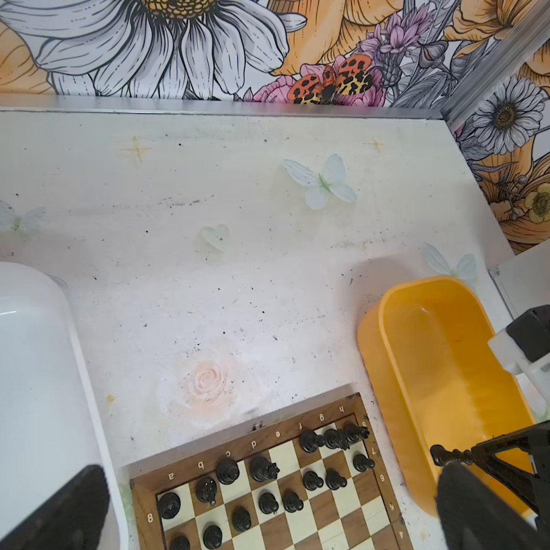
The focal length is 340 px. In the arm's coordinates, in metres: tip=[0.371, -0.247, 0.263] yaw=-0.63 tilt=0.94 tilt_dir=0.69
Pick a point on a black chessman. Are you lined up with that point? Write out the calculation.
Black chessman: pixel (167, 505)
Where the gripper would land if lowered straight down: (182, 470)
Error right in the picture: about -0.010 m
Error up in the picture: about -0.024 m
Picture right, in the arm's axes = (cos(yaw), sin(yaw)) = (cos(-0.63), sin(-0.63)) = (0.808, -0.589)
Picture up, in the arm's axes = (-sin(yaw), cos(yaw)) = (0.589, 0.808)
Move = error right * picture right + error up * picture up = -0.010 * (0.808, -0.589) + (-0.024) * (0.589, 0.808) = (-0.022, -0.014) m
Target = tip + move = (0.371, -0.247) + (-0.022, -0.014) = (0.349, -0.261) m
Length of the move = sqrt((-0.022)^2 + (-0.014)^2) = 0.026 m
Lined up (within 0.02 m)? 0.026 >= 0.02, so no
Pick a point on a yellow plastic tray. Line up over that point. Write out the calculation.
Yellow plastic tray: pixel (450, 398)
Where the gripper would land if lowered straight down: (182, 470)
Error right in the picture: about 0.326 m
Error up in the picture: about 0.072 m
Picture right, in the arm's axes = (cos(yaw), sin(yaw)) = (cos(-0.63), sin(-0.63)) = (0.808, -0.589)
Picture up, in the arm's axes = (-sin(yaw), cos(yaw)) = (0.589, 0.808)
Move = error right * picture right + error up * picture up = 0.326 * (0.808, -0.589) + 0.072 * (0.589, 0.808) = (0.306, -0.134) m
Target = tip + move = (0.371, -0.247) + (0.306, -0.134) = (0.677, -0.381) m
Length of the move = sqrt(0.306^2 + (-0.134)^2) = 0.334 m
Lined up before the move (within 0.02 m)? 0.334 >= 0.02, so no
